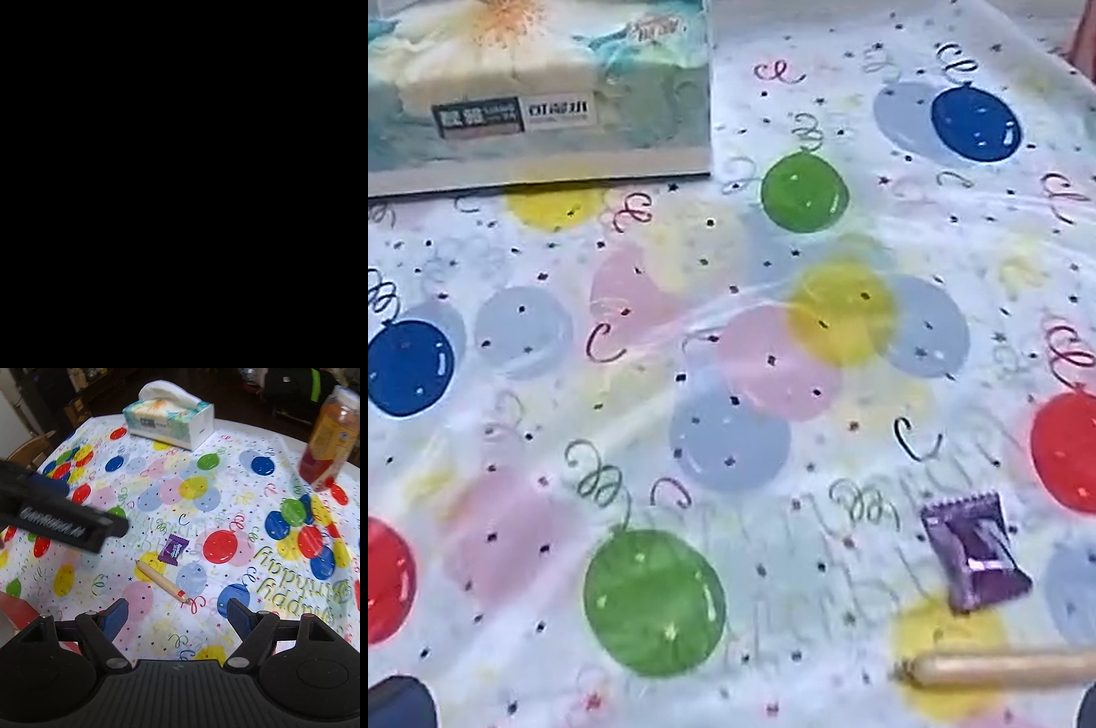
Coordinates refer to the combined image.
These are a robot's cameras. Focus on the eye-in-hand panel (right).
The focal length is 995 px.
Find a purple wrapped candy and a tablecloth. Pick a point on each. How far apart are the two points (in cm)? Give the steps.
Purple wrapped candy: pixel (974, 550), depth ≈ 32.8 cm
Tablecloth: pixel (545, 377), depth ≈ 36.3 cm
Offset across the image ≈ 16.4 cm
Depth offset = 36.3 − 32.8 = 3.5 cm
Total distance = √(offset across the image² + depth offset²) = √(16.4² + 3.5²) = 16.8 cm
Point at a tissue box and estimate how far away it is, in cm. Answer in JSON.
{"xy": [516, 81], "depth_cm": 35.2}
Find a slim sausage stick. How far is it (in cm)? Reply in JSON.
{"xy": [1020, 665], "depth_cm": 31.0}
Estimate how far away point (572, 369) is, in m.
0.366
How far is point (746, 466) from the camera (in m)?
0.348
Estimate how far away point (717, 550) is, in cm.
33.2
